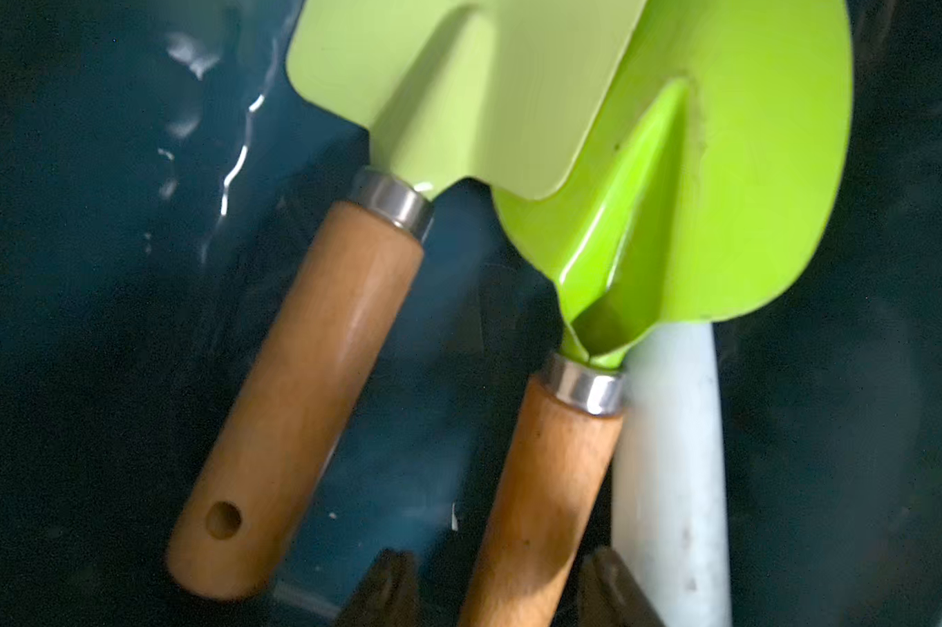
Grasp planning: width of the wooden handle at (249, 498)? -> 0.8 inches.
